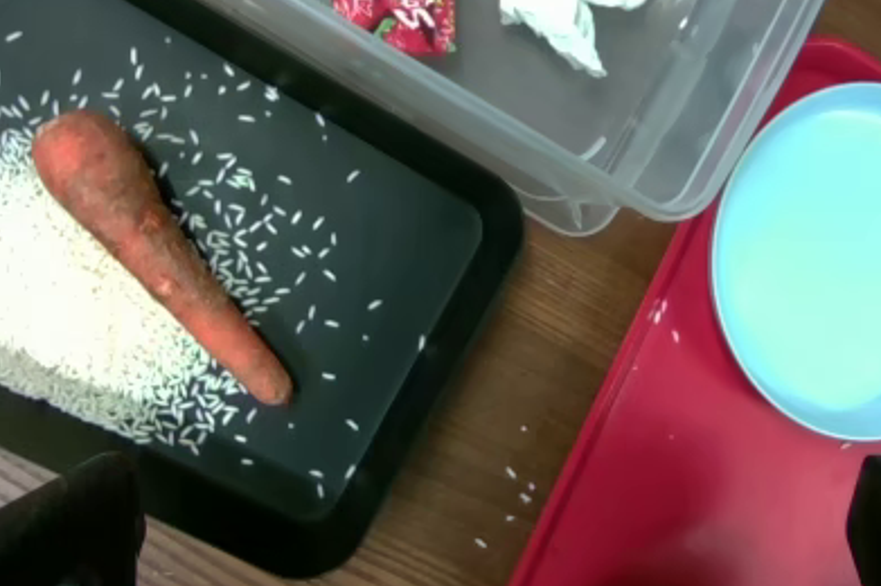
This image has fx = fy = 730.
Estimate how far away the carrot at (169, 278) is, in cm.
28.9
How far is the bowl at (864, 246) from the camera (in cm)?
37.7
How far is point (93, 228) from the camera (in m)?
0.288
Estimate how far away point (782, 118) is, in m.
0.368
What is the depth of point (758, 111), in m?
0.269
